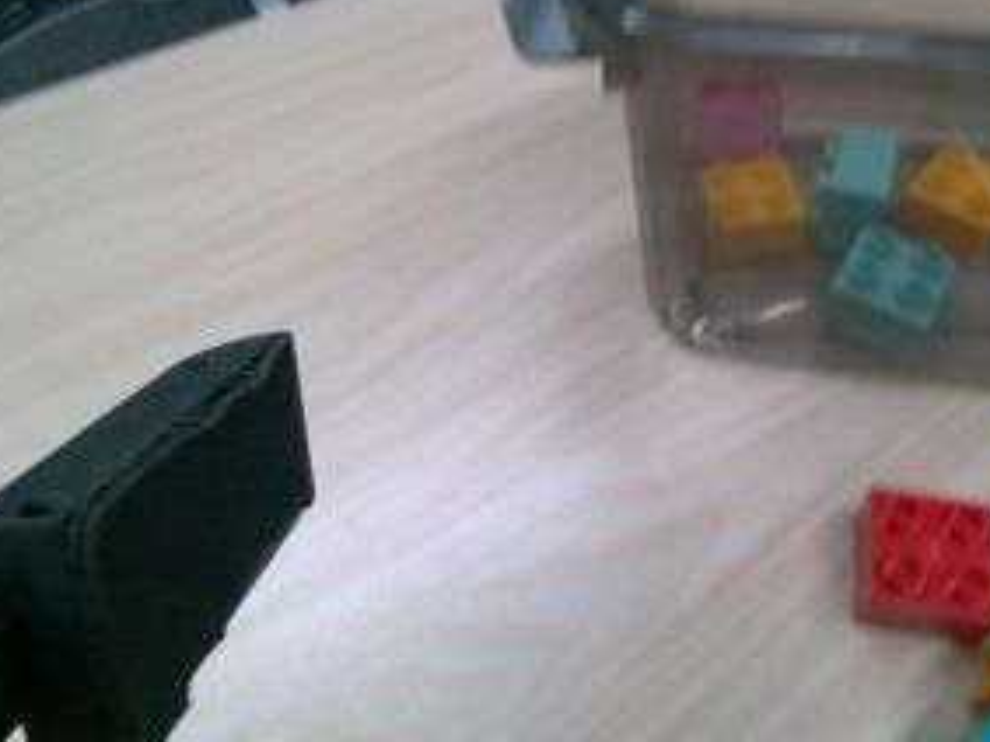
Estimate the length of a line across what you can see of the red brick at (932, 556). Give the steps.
Actual size ≈ 3.3 cm
Endpoints: (920, 630), (942, 499)
Size in the image = √((942 − 920)² + (630 − 499)²) = 133 px
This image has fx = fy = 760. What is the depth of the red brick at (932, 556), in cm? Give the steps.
Distance = focal length × actual size ÷ size in the image = 760 × 3.3 ÷ 133 = 18.9 cm
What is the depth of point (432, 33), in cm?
38.9
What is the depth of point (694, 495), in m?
0.225
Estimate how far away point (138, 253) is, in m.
0.300
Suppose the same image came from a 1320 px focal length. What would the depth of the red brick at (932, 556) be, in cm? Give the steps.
Distance = focal length × actual size ÷ size in the image = 1320 × 3.3 ÷ 133 = 32.8 cm
